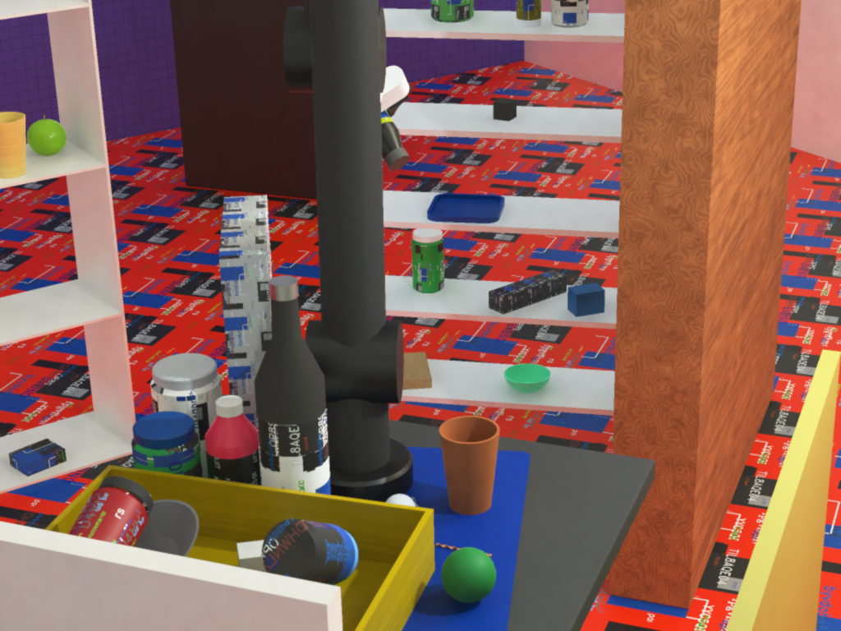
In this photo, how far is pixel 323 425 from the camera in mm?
1719

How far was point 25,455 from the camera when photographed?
10.501ft

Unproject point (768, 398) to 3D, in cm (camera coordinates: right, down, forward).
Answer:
(74.1, 17.6, 337.9)

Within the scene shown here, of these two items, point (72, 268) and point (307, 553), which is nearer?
point (307, 553)

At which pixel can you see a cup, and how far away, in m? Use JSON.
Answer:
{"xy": [470, 462], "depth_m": 1.770}

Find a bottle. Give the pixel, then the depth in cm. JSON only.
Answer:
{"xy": [291, 402], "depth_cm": 168.3}

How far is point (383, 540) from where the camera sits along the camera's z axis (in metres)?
1.699

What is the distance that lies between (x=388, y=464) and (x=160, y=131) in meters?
3.751

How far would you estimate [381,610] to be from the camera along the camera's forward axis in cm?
152.5

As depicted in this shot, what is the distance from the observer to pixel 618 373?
2580 millimetres

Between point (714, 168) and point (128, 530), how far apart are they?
119.7 centimetres

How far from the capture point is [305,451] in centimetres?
171.0

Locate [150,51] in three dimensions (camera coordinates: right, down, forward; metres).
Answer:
(-0.901, -0.882, 5.297)

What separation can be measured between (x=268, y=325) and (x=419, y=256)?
1649mm

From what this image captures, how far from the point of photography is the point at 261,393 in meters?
1.693

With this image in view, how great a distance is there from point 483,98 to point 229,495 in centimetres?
410.5

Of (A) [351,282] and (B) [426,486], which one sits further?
(B) [426,486]

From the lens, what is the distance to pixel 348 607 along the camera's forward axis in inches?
64.36

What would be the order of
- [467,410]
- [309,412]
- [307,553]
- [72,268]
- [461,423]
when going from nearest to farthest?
[307,553], [309,412], [461,423], [467,410], [72,268]
